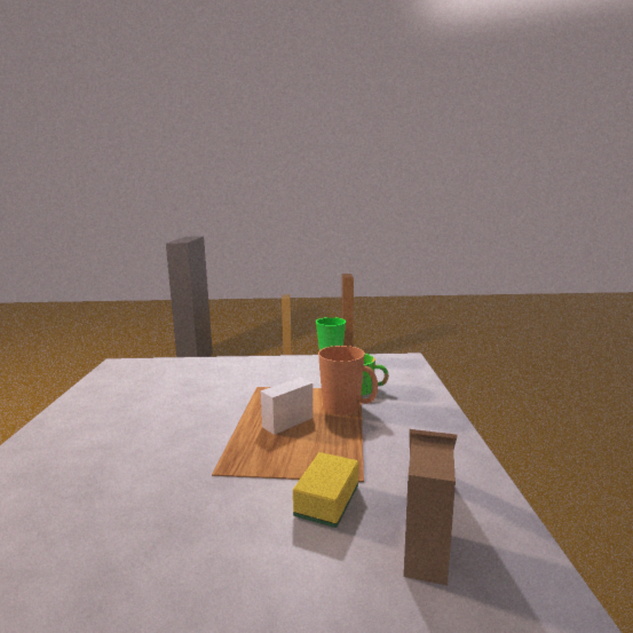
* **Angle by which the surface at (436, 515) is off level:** 90 degrees
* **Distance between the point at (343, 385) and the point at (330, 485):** 269 mm
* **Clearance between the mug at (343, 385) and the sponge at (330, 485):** 191 mm
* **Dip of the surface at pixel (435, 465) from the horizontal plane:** 0 degrees
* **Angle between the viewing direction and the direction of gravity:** 75 degrees
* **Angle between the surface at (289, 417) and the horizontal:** 90 degrees
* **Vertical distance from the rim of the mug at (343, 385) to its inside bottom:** 109 mm
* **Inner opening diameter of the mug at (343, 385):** 85 mm
